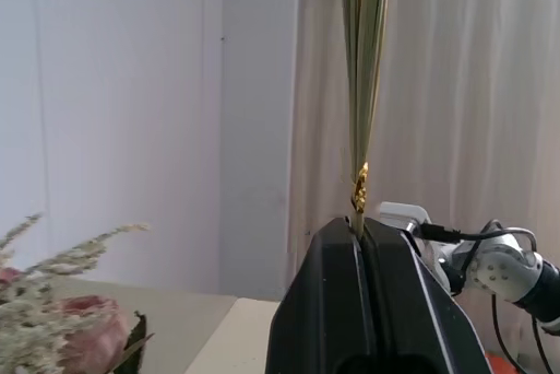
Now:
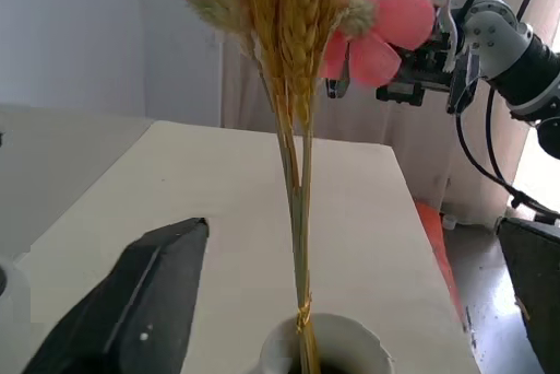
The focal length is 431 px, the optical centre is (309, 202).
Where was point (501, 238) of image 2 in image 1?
on the gripper
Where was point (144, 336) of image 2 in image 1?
on the gripper
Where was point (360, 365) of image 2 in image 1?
out of view
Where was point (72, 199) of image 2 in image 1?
out of view
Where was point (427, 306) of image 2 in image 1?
out of view
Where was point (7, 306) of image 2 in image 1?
out of view
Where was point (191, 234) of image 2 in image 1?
on the gripper
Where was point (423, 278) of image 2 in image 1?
out of view
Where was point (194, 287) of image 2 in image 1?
on the gripper
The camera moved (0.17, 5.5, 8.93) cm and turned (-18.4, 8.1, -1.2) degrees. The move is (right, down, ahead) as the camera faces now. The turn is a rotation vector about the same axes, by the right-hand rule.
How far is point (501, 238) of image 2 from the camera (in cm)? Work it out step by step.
In image 1: it moves with the camera, so can't triangulate
Depth ≈ 10.2 cm
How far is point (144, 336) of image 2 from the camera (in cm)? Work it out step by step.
In image 1: it moves with the camera, so can't triangulate
Depth ≈ 6.5 cm
